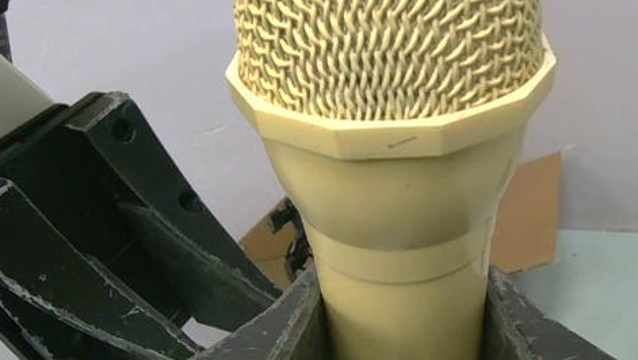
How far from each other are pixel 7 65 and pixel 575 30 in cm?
67.3

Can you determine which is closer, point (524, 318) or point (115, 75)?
point (524, 318)

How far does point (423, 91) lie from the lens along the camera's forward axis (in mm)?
75

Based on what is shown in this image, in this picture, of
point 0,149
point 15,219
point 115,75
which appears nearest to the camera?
point 15,219

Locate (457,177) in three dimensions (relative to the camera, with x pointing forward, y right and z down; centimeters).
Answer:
(8.1, 2.0, 0.0)

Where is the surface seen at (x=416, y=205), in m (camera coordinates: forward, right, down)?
(0.083, 0.014, 0.004)

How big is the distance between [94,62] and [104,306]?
0.575 m

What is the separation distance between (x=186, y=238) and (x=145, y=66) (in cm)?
57.5

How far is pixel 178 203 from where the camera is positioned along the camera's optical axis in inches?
8.18

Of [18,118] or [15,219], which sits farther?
[18,118]

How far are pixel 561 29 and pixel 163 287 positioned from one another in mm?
663

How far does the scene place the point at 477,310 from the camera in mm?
108

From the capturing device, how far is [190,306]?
0.218 metres

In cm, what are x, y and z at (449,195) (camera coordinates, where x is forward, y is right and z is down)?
(8.3, 1.9, 0.2)

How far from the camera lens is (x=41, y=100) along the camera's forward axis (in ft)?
0.691

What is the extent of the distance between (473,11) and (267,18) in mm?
27

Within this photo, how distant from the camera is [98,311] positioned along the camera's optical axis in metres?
0.185

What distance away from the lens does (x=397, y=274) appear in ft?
0.313

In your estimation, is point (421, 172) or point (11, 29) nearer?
point (421, 172)

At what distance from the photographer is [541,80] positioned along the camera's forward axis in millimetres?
79

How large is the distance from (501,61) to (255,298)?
144 millimetres

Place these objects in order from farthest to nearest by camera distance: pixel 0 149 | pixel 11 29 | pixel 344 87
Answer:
pixel 11 29
pixel 0 149
pixel 344 87

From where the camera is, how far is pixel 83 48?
69.8cm
